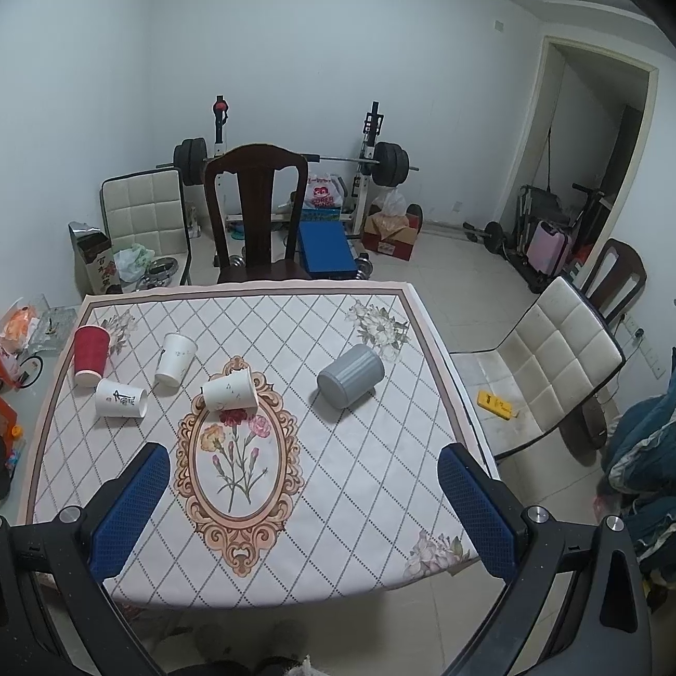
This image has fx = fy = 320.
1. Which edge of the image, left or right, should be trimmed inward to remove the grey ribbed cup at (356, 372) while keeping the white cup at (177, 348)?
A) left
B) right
B
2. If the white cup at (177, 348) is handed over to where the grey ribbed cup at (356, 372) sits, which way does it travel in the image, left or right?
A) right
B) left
A
